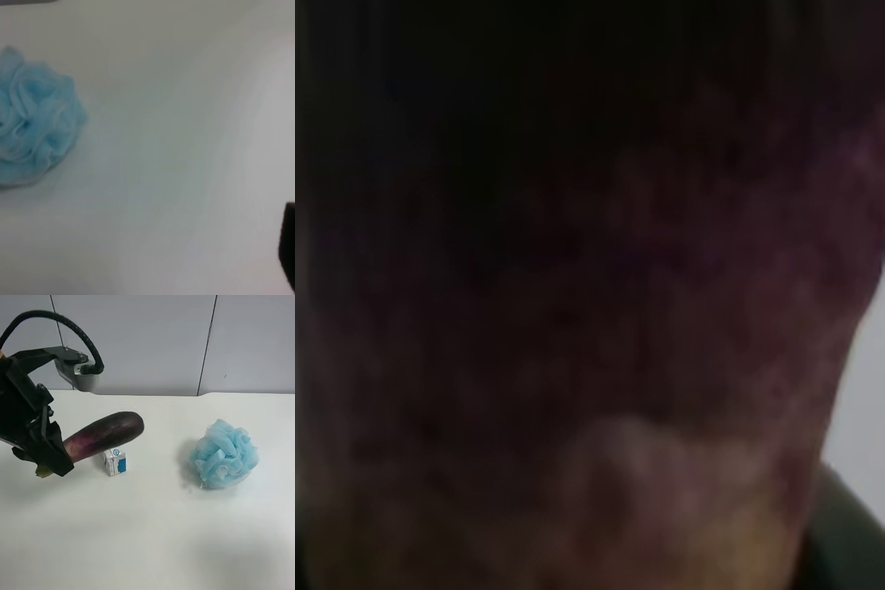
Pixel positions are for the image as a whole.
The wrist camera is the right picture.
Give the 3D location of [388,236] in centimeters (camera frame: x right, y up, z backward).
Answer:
(-1.0, 0.3, -8.2)

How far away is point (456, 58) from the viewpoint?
0.075 meters

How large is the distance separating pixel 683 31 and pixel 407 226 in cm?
1.7

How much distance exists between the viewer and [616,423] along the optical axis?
3.34 inches

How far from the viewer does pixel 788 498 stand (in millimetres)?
94

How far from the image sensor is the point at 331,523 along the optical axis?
0.094 metres

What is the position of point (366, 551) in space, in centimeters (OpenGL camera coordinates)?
(-1.3, -1.4, -9.3)

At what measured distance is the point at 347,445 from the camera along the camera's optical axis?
9.0 centimetres

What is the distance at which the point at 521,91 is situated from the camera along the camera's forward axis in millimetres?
76

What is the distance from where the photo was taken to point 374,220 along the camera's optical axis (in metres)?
0.082

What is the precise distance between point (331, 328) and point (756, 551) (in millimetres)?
27

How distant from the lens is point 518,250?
80 mm
